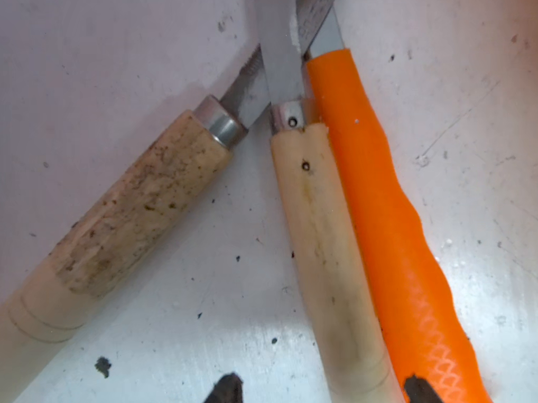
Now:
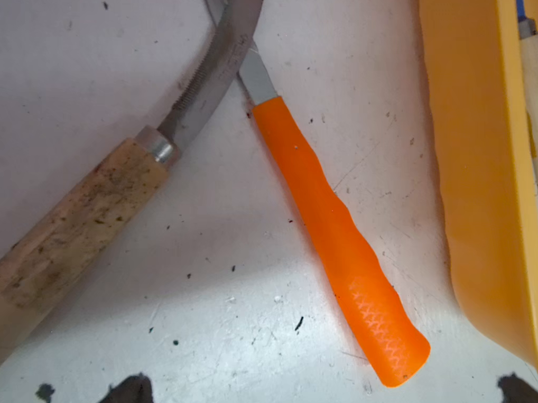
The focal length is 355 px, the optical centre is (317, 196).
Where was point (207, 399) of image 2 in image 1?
[262, 398]
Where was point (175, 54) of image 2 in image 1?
out of view
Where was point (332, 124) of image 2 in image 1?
[423, 62]
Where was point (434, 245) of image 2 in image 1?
out of view
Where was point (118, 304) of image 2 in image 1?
[165, 284]
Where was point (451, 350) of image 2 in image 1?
out of view
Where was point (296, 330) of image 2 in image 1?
hidden
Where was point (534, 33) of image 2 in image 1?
out of view
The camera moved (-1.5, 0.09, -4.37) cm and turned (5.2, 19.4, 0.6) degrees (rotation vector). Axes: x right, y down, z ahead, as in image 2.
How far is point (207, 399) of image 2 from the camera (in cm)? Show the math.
Same point in image 1: (262, 398)
Lens distortion: small, but non-square pixels can throw off triangulation
Depth ≈ 16.2 cm
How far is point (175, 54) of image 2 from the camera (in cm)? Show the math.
Same point in image 1: out of view, so can't triangulate
Depth ≈ 15.3 cm
